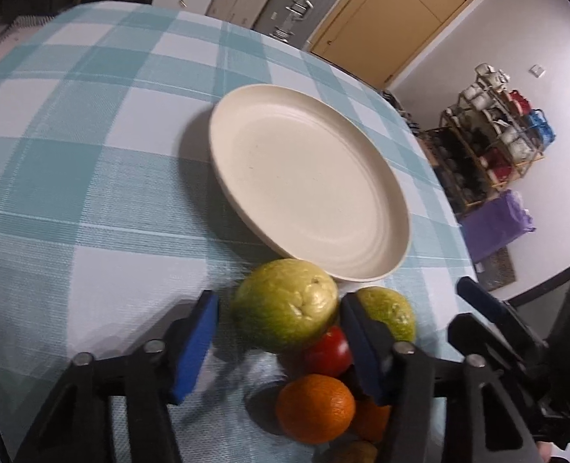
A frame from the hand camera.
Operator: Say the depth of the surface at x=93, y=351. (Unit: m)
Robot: Estimated at 0.098 metres.
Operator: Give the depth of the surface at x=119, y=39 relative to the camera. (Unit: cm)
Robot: The camera is 21.2 centimetres from the surface at x=119, y=39.
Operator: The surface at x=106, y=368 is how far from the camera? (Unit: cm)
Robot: Close to 6.3 centimetres.
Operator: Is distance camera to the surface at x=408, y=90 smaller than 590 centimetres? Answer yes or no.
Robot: yes
